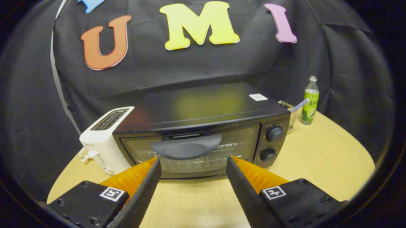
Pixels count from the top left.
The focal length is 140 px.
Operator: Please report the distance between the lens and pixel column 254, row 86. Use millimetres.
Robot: About 616 millimetres.
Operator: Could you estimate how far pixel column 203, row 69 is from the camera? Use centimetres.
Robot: About 56.9 centimetres.
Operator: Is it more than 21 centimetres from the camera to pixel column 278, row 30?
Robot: Yes.
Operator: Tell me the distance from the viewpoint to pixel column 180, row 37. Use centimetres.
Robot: About 51.9 centimetres.
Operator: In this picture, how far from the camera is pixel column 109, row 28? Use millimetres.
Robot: About 447 millimetres.
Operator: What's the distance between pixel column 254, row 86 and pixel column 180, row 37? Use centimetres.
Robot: About 43.2 centimetres.
